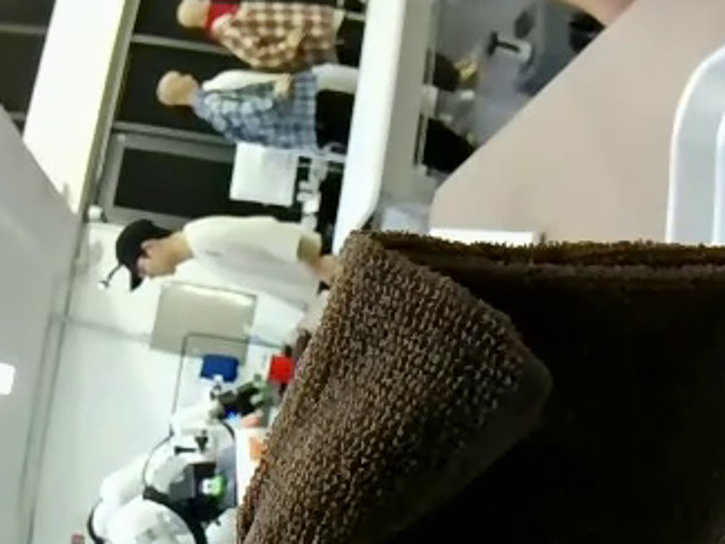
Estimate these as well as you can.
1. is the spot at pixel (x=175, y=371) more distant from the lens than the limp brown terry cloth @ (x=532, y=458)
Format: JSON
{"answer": true}
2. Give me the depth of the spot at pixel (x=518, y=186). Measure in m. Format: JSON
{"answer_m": 0.855}
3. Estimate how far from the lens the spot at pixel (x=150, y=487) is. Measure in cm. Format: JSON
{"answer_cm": 113.5}
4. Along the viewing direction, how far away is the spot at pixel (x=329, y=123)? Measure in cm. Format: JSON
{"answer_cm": 403.4}
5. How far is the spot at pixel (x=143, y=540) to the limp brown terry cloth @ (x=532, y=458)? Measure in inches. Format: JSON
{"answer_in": 44.4}
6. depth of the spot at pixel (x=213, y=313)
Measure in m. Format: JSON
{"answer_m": 6.038}
